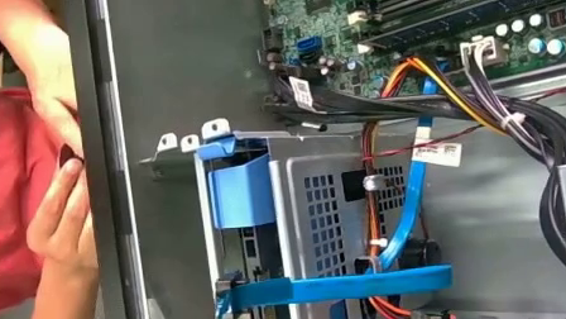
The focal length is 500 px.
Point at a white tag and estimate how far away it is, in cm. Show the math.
Location: (446, 153)
Opposite edges: (412, 155), (460, 155)
Size in the image = 460 − 412 = 48 px
True size ≈ 2.5 cm
Depth = focal length × true size ÷ size in the image = 500 × 2.5 ÷ 48 = 26.0 cm
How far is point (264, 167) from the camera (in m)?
0.22
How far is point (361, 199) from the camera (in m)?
0.27
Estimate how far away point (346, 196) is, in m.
0.26
